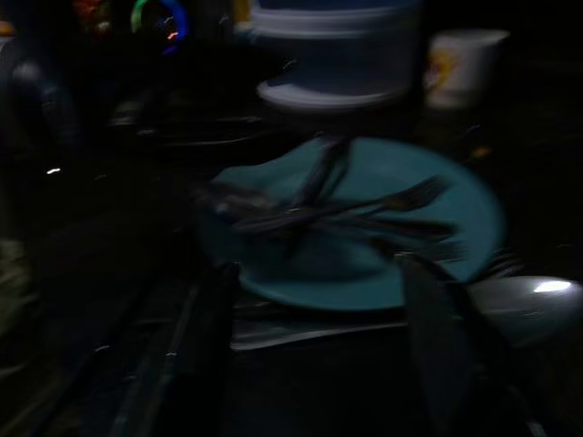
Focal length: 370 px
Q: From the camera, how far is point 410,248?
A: 24.8 centimetres.
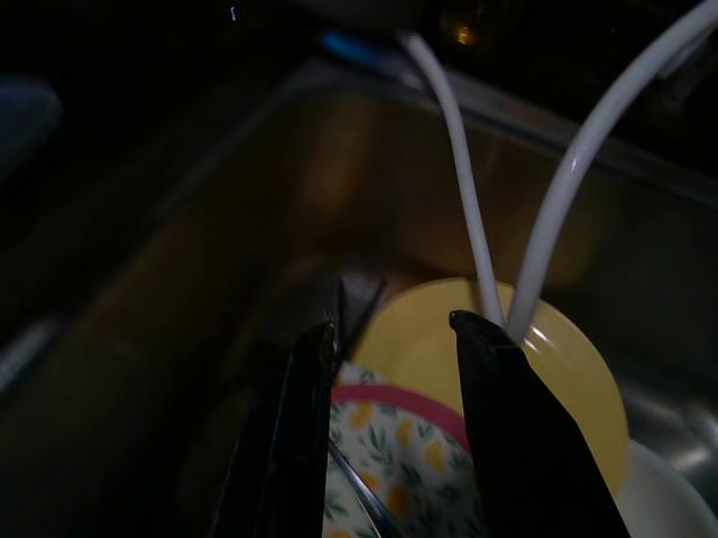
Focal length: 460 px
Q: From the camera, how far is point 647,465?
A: 32.0 centimetres.
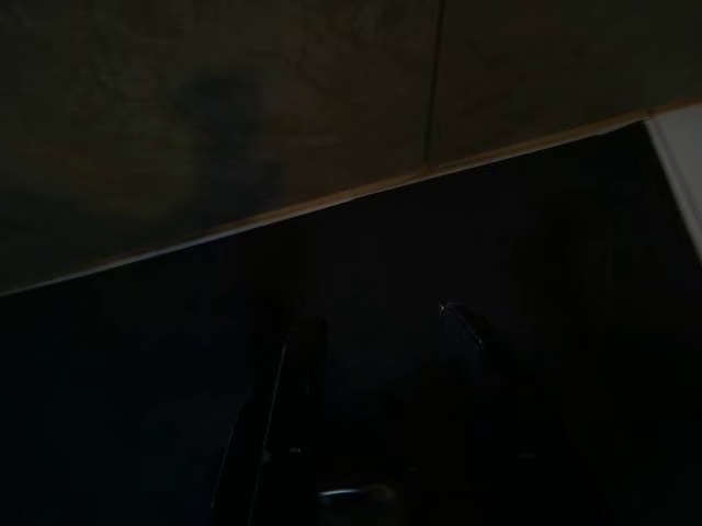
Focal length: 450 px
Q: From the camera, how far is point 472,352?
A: 8.3 centimetres.
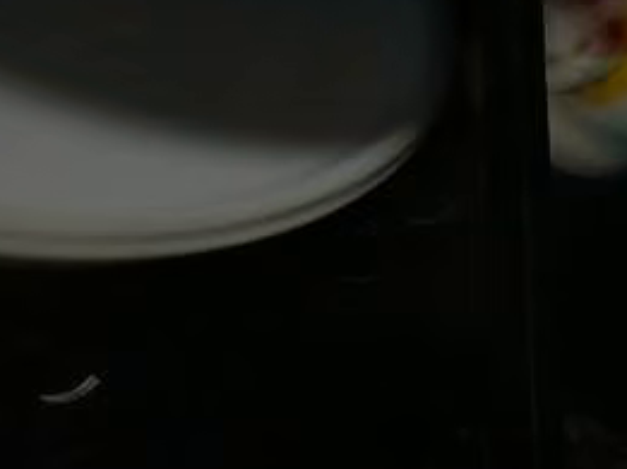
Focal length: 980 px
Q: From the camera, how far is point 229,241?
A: 20.6 centimetres.
